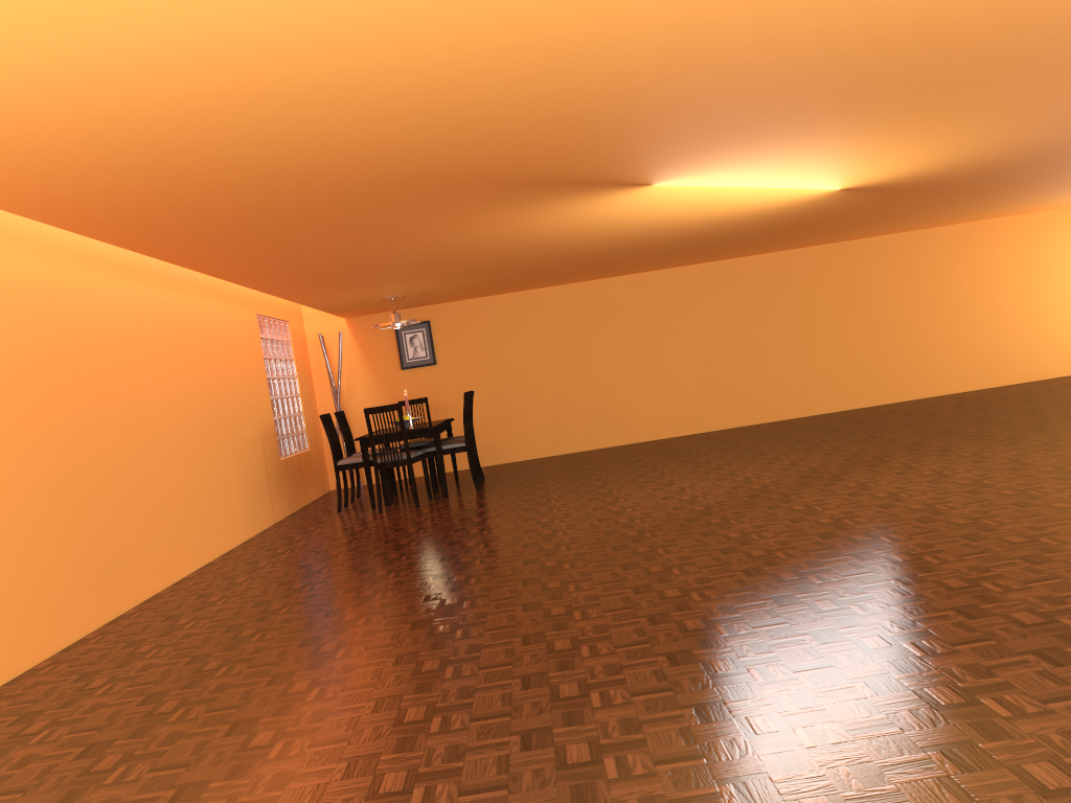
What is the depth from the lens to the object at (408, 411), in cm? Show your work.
Opposite edges: (404, 389), (411, 428)
True size across the view ≈ 32.2 cm
Apparent size = √((411 − 404)² + (428 − 389)²) = 40 px
Focal length ≈ 930 px
Distance from the camera = focal length × true size / apparent size = 930 × 32.2 / 40 = 748.7 cm
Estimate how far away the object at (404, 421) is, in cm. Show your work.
Opposite edges: (386, 413), (429, 418)
True size across the view ≈ 36.3 cm
Apparent size = √((429 − 386)² + (418 − 413)²) = 43 px
Distance from the camera = focal length × true size / apparent size = 930 × 36.3 / 43 = 785.1 cm
